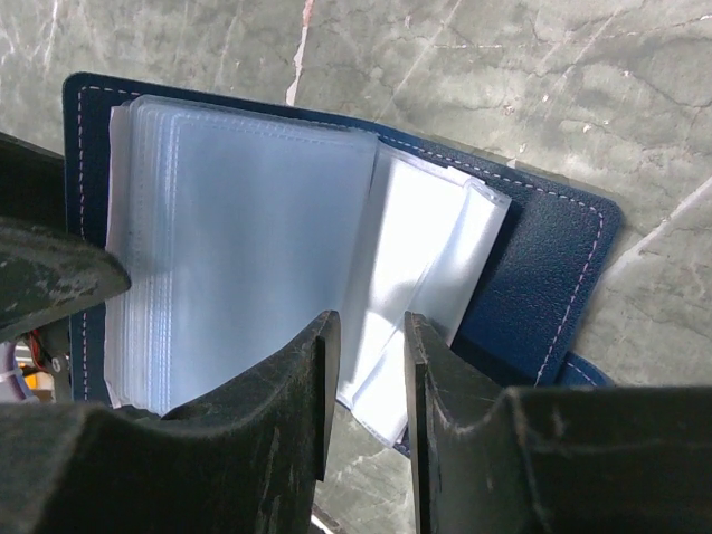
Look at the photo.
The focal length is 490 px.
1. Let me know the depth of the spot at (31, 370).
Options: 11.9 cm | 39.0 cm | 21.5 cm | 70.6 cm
39.0 cm
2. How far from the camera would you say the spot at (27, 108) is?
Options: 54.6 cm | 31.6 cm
31.6 cm
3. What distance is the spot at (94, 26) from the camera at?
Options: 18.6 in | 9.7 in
9.7 in
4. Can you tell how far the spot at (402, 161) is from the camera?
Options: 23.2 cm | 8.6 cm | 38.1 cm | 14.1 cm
14.1 cm
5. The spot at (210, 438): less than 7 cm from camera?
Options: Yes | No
Yes
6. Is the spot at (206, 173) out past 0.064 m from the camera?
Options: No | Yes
Yes
